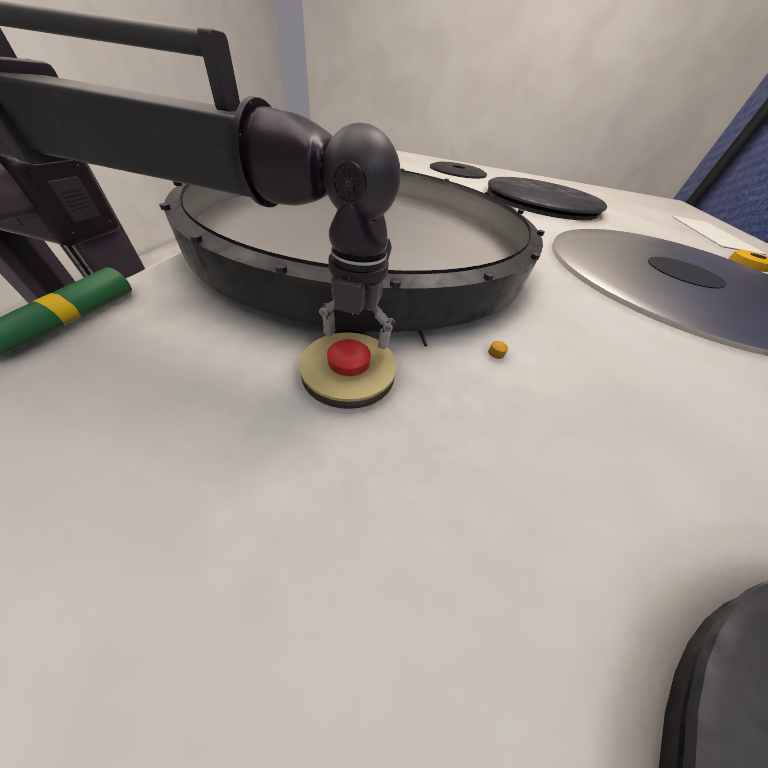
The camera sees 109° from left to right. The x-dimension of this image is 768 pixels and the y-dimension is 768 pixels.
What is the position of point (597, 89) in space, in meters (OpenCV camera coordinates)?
(1.823, -2.514, 2.323)

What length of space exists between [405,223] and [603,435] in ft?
2.500

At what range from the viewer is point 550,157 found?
105.58 inches

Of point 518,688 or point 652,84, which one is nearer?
point 518,688

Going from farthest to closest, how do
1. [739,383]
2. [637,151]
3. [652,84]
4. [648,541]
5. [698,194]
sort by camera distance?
[637,151] → [652,84] → [698,194] → [739,383] → [648,541]

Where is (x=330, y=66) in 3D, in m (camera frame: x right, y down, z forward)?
(-0.516, -3.063, 2.626)

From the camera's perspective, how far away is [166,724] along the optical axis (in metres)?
0.173

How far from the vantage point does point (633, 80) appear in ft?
7.368

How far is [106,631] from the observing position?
198 millimetres

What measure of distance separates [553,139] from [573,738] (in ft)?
12.538

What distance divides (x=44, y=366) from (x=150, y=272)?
0.857 feet

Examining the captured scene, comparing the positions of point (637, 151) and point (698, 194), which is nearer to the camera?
point (698, 194)

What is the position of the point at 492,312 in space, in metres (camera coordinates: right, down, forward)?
(0.211, -0.139, 0.530)

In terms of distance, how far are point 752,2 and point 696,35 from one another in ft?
0.900

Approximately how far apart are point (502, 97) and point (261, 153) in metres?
3.513

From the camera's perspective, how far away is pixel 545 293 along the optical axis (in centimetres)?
64.2

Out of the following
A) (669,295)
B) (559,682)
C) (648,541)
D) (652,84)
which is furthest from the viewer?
(652,84)

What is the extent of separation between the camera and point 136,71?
5.646ft

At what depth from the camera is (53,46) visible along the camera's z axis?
4.513ft

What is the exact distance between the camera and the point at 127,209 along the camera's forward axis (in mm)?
1863

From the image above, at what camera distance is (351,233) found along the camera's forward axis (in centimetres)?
26.2

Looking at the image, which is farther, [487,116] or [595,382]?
[487,116]

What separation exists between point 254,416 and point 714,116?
417.1 cm
